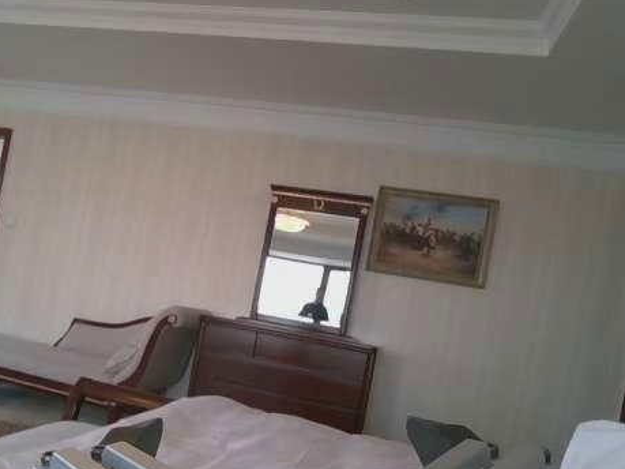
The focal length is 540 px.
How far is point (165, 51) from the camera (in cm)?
335.4
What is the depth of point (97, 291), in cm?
416.5
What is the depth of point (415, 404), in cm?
361.6
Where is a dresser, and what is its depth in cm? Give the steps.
Pixel: (311, 374)
Opposite edges: (195, 355), (369, 388)
Size in the image = √((369 − 195)² + (388 − 355)²) = 177 px
Actual size ≈ 111.3 cm
Depth = focal length × actual size ÷ size in the image = 540 × 111.3 ÷ 177 = 339.6 cm
